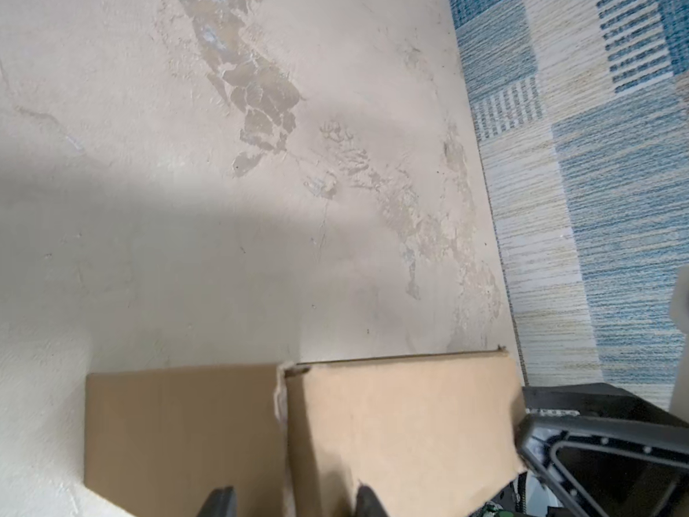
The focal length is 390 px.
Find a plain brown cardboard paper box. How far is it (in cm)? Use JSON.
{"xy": [303, 432], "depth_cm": 9.0}
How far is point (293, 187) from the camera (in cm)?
32.7
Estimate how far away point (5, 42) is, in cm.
19.5
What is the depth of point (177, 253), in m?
0.244
